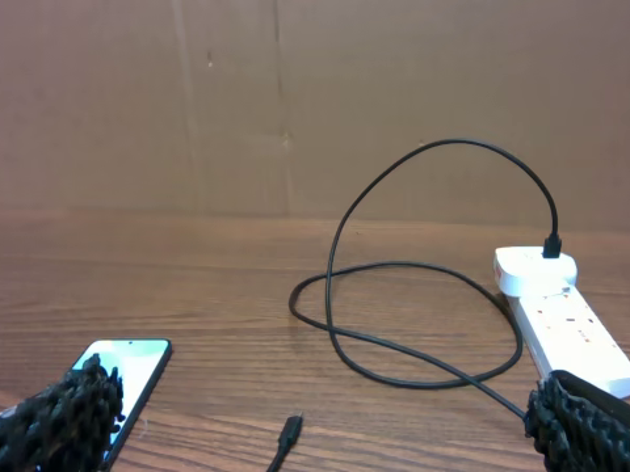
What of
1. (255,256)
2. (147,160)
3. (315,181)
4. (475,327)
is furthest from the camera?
(147,160)

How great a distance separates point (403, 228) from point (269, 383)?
1.057 feet

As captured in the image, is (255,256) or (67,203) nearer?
(255,256)

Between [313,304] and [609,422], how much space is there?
1.230 ft

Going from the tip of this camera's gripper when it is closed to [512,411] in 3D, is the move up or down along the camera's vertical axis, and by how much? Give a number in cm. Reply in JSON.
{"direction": "down", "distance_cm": 9.2}

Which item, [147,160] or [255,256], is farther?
[147,160]

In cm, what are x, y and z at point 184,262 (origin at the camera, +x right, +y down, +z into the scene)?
(-16.1, 3.3, 53.9)

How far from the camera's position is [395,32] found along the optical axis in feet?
1.718

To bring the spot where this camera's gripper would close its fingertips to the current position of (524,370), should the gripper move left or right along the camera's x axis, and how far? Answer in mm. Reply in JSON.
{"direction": "right", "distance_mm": 166}

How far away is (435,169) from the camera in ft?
1.911

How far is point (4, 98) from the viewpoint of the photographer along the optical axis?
26.50 inches

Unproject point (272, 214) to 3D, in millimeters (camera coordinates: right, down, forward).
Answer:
(-64, -33, 659)

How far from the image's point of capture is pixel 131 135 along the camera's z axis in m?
0.654

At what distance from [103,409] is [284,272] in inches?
16.40

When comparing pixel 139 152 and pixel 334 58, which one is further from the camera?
pixel 139 152

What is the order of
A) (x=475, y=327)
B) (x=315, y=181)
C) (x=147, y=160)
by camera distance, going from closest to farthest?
(x=475, y=327)
(x=315, y=181)
(x=147, y=160)

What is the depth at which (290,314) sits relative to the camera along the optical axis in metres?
0.427

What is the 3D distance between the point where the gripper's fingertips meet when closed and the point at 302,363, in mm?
279

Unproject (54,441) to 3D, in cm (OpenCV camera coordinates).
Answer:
(-4.4, 3.5, 7.4)

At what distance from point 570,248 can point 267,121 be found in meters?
0.434

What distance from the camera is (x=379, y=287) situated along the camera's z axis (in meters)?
0.463

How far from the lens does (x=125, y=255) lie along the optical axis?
22.30 inches

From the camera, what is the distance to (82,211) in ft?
2.361

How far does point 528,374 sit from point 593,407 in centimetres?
29.6

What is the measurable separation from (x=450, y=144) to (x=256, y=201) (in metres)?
0.295

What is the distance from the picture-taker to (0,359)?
0.391 meters

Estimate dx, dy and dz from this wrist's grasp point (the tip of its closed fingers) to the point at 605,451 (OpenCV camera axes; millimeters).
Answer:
(46, 3, -23)
